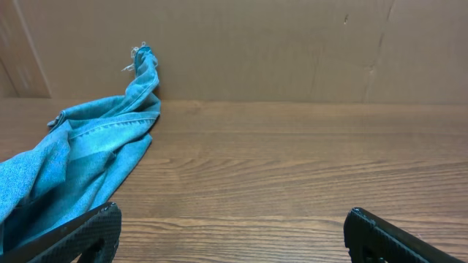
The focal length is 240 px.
Prompt: does the gripper need to shift left to line up with the jeans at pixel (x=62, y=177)
[1] No
[2] Yes
Response: [2] Yes

Prompt: Compute the distance along the gripper's forward axis from the finger tips to the jeans.
[1] 131 mm
[2] 62 mm
[3] 29 mm
Response: [1] 131 mm

